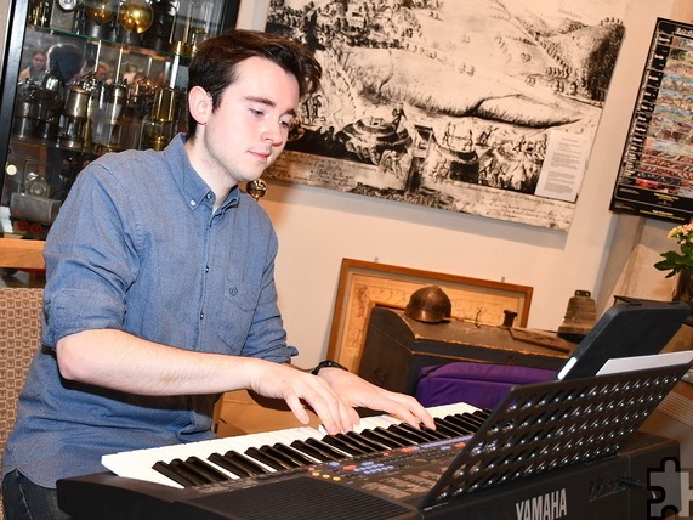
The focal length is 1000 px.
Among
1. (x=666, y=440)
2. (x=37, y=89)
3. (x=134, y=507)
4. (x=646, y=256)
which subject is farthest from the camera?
(x=646, y=256)

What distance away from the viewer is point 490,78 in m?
4.96

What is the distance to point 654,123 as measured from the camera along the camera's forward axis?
16.6 feet

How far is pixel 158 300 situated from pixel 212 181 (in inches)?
11.8

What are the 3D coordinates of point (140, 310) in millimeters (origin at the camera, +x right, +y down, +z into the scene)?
(-427, 104, 2075)

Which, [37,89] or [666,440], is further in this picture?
[37,89]

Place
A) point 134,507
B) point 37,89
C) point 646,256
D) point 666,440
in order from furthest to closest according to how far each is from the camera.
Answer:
point 646,256 > point 37,89 > point 666,440 > point 134,507

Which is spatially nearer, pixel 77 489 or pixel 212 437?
pixel 77 489

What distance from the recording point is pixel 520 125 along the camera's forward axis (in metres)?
5.08

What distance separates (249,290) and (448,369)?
5.43ft

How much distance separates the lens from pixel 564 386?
1.44 metres

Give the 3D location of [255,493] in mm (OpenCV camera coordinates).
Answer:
(-123, 317, 1359)

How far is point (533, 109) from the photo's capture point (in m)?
5.09

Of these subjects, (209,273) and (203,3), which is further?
(203,3)

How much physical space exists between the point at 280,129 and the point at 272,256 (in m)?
0.38

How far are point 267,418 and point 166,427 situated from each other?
2.73 metres

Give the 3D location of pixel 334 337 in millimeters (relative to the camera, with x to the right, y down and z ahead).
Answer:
(-60, 380, 4945)

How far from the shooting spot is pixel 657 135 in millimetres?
5056

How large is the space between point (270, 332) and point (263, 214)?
0.29m

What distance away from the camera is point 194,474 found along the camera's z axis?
144 centimetres

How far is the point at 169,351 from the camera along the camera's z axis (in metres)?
1.74

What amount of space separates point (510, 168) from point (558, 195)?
31 centimetres

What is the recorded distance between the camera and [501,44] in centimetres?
494
